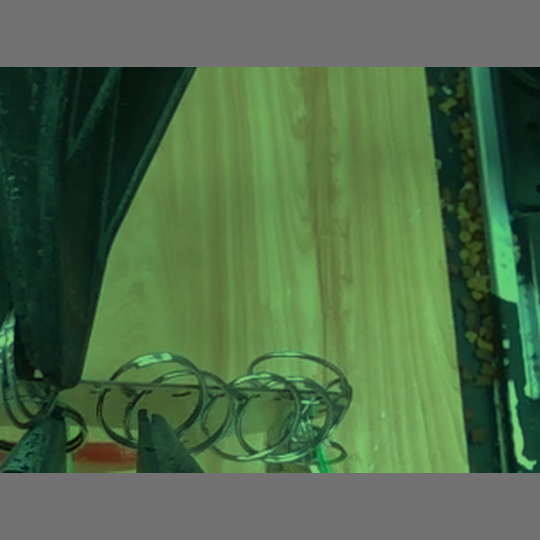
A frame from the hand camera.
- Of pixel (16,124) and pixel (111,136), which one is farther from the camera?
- Pixel (111,136).
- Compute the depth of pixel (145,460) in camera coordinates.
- 11.8 cm.
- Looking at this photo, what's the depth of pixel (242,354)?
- 41.4 cm.
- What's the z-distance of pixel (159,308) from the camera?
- 42.4 cm.
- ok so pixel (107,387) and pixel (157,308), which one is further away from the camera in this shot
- Pixel (157,308).
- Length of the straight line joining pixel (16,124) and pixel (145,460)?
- 5.6 cm.
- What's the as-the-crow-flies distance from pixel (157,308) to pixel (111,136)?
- 29.3 cm.
